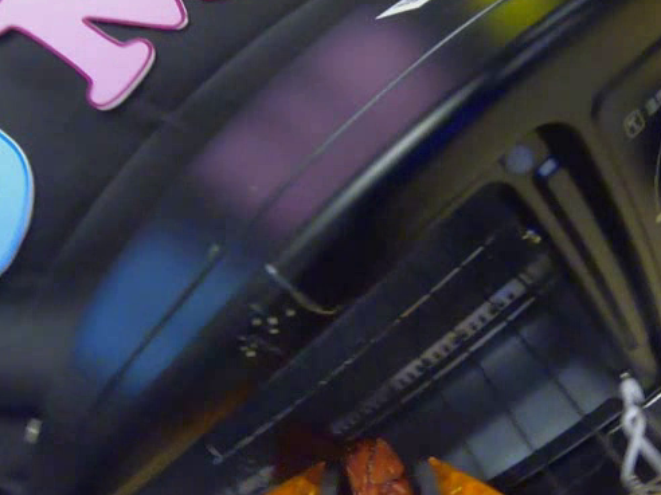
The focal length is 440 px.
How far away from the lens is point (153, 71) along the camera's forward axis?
1.620 ft

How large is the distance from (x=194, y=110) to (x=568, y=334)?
0.512 meters

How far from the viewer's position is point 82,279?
1.948 ft

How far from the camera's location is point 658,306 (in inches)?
3.75

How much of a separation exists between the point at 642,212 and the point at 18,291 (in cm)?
75.5

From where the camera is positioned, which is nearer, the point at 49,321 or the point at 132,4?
the point at 132,4

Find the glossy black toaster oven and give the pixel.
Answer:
[437,326]

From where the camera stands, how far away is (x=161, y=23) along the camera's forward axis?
46.5 cm

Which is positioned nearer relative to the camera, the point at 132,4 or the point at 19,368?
the point at 132,4

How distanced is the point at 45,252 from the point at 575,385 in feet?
2.208

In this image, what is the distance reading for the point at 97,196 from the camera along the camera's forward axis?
550 millimetres

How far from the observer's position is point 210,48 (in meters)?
0.494

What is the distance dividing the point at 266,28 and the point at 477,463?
565mm

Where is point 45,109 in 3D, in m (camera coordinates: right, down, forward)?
(-0.388, -0.225, 0.476)

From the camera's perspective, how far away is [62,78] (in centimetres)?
46.4

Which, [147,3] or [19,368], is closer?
[147,3]

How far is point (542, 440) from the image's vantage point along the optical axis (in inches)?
7.04

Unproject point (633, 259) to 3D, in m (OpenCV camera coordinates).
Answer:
(0.070, 0.001, 0.085)
